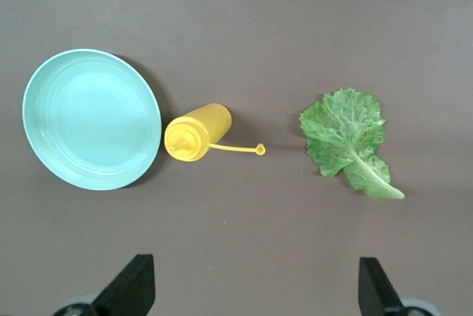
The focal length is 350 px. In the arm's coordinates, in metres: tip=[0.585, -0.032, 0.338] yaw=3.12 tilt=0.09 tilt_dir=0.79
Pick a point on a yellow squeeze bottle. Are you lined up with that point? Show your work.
Yellow squeeze bottle: at (193, 133)
Where the gripper would land: (286, 136)
Gap right in the picture ≈ -0.089 m
Gap up in the picture ≈ 0.030 m
Picture right, in the arm's axes = (cos(yaw), sin(yaw)) = (cos(3.12), sin(3.12)) = (-1.000, 0.022)
Picture up, in the arm's axes = (-sin(yaw), cos(yaw)) = (-0.022, -1.000)
Move = gap right × picture right + gap up × picture up = -0.089 × (-1.000, 0.022) + 0.030 × (-0.022, -1.000) = (0.088, -0.032) m
Target = tip + move = (0.585, -0.032) + (0.088, -0.032) = (0.673, -0.064) m
Distance to move = √(0.088² + (-0.032)²) = 0.094 m
Lined up (within 0.02 m)? 0.094 ≥ 0.02, so no
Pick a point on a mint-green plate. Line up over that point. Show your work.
Mint-green plate: at (92, 122)
Where the gripper would land: (286, 136)
Gap right in the picture ≈ -0.282 m
Gap up in the picture ≈ 0.023 m
Picture right, in the arm's axes = (cos(yaw), sin(yaw)) = (cos(3.12), sin(3.12)) = (-1.000, 0.022)
Picture up, in the arm's axes = (-sin(yaw), cos(yaw)) = (-0.022, -1.000)
Move = gap right × picture right + gap up × picture up = -0.282 × (-1.000, 0.022) + 0.023 × (-0.022, -1.000) = (0.281, -0.029) m
Target = tip + move = (0.585, -0.032) + (0.281, -0.029) = (0.866, -0.061) m
Distance to move = √(0.281² + (-0.029)²) = 0.282 m
Lined up before moving (within 0.02 m)? 0.282 ≥ 0.02, so no
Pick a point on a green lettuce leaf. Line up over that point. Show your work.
Green lettuce leaf: at (341, 126)
Where the gripper would land: (286, 136)
Gap right in the picture ≈ 0.074 m
Gap up in the picture ≈ 0.017 m
Picture right, in the arm's axes = (cos(yaw), sin(yaw)) = (cos(3.12), sin(3.12)) = (-1.000, 0.022)
Picture up, in the arm's axes = (-sin(yaw), cos(yaw)) = (-0.022, -1.000)
Move = gap right × picture right + gap up × picture up = 0.074 × (-1.000, 0.022) + 0.017 × (-0.022, -1.000) = (-0.074, -0.015) m
Target = tip + move = (0.585, -0.032) + (-0.074, -0.015) = (0.511, -0.047) m
Distance to move = √((-0.074)² + (-0.015)²) = 0.076 m
Lined up before moving (within 0.02 m)? 0.076 ≥ 0.02, so no
